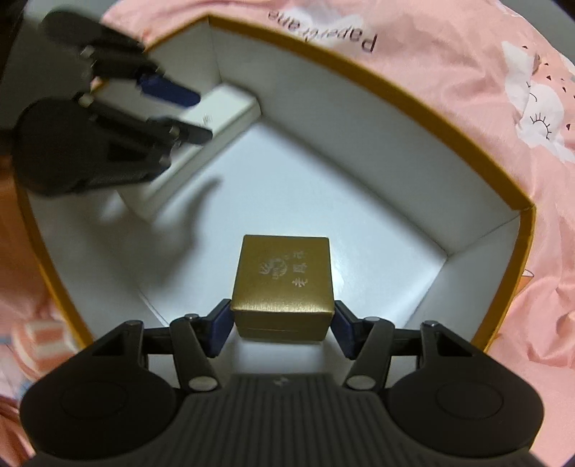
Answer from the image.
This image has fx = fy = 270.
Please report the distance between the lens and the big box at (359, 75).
It's 13.9 centimetres away.
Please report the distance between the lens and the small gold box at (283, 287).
It's 13.3 centimetres away.
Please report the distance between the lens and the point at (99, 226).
It's 22.6 centimetres away.
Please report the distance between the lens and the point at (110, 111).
It's 10.3 centimetres away.
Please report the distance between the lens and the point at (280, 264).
It's 14.1 centimetres away.
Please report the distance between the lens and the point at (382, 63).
It's 24.1 centimetres away.
